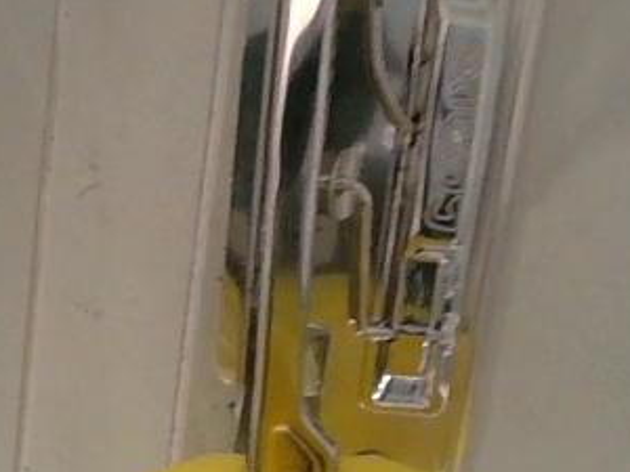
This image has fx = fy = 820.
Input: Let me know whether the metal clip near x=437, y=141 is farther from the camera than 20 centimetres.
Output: No.
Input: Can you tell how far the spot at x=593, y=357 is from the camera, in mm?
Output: 109
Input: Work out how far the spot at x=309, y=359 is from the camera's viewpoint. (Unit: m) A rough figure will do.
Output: 0.09
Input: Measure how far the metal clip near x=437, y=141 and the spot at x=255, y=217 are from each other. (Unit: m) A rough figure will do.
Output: 0.02
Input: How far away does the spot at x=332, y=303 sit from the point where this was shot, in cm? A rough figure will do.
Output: 9
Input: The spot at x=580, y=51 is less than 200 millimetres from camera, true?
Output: Yes.
